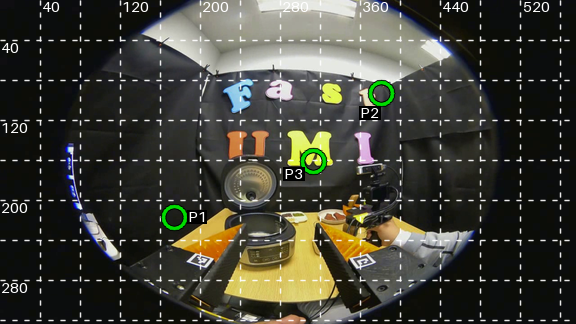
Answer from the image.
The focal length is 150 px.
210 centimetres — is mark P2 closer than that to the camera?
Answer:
yes
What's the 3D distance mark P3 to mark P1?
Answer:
Going straight from mark P3 to mark P1 covers 110.3 centimetres.
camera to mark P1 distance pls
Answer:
Relative to the camera, mark P1 sits at a depth of 68.6 centimetres.
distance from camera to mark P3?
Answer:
The camera sees mark P3 at a depth of 102.1 centimetres.
